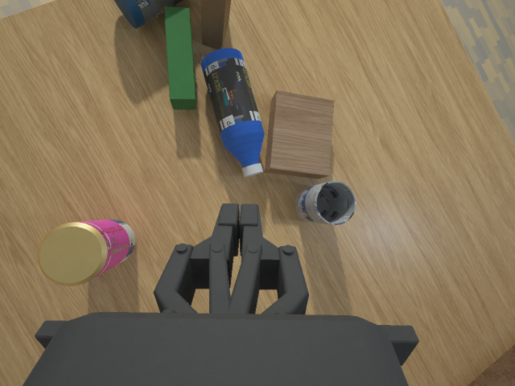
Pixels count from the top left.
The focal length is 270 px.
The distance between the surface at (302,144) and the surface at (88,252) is 31.5 cm.
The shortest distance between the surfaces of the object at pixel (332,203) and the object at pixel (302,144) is 1.5 cm.
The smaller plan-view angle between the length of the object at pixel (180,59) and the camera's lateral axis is 85°.
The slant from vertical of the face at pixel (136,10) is 24°.
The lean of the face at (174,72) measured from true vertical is 90°.
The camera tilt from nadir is 11°.
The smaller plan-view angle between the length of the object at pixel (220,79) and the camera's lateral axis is 74°.
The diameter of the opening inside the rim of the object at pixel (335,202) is 5.7 cm.
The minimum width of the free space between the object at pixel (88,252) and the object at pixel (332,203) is 25.4 cm.
